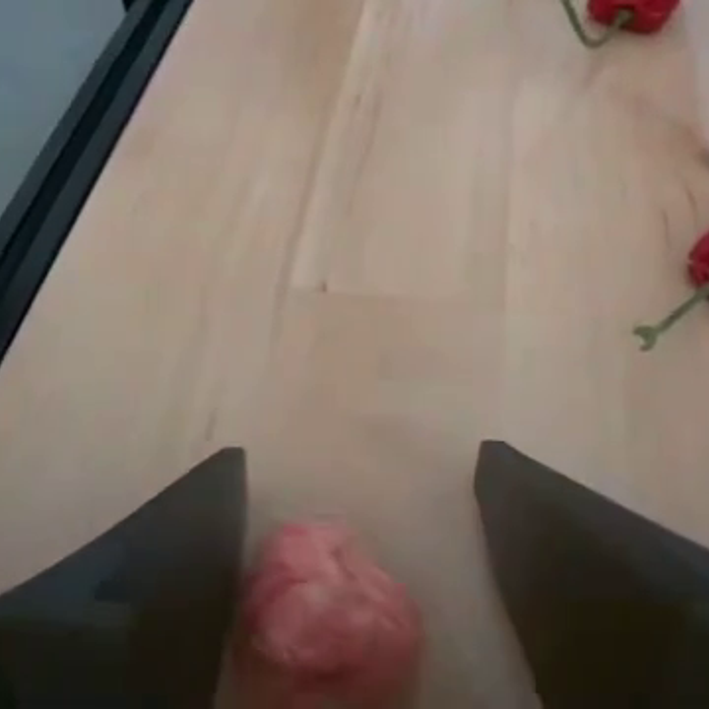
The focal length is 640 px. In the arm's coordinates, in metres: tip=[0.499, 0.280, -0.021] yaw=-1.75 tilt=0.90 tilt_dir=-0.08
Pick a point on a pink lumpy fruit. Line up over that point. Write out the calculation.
Pink lumpy fruit: pixel (325, 609)
Where the gripper would land: (370, 465)
Gap right in the image ≈ -0.007 m
Gap up in the image ≈ -0.026 m
Image right, in the arm's axes = (cos(yaw), sin(yaw)) = (cos(-1.75), sin(-1.75)) = (-0.178, -0.984)
Image up, in the arm's axes = (-sin(yaw), cos(yaw)) = (0.984, -0.178)
Move = gap right × image right + gap up × image up = -0.007 × (-0.178, -0.984) + (-0.026) × (0.984, -0.178) = (-0.024, 0.012) m
New position = tip + move = (0.499, 0.280) + (-0.024, 0.012) = (0.475, 0.292) m
Distance to move = √((-0.024)² + 0.012²) = 0.027 m
Already lined up (within 0.02 m)? 0.027 ≥ 0.02, so no
